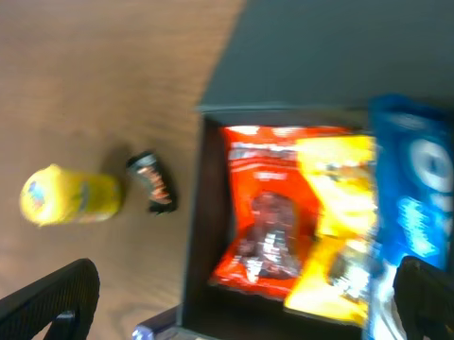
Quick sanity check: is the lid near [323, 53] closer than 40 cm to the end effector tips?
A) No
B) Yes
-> B
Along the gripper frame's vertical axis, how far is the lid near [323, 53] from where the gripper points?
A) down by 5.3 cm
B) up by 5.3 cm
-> B
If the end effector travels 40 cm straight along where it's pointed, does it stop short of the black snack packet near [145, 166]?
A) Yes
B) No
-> B
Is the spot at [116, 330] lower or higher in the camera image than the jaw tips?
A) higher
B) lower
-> B
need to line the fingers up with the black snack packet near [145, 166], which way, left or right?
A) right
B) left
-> B
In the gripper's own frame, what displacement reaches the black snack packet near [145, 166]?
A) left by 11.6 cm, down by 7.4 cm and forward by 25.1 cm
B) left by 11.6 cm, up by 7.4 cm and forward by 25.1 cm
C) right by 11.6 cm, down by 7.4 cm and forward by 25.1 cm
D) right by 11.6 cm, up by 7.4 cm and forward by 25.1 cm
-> A
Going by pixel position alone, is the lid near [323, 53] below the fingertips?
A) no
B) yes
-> A
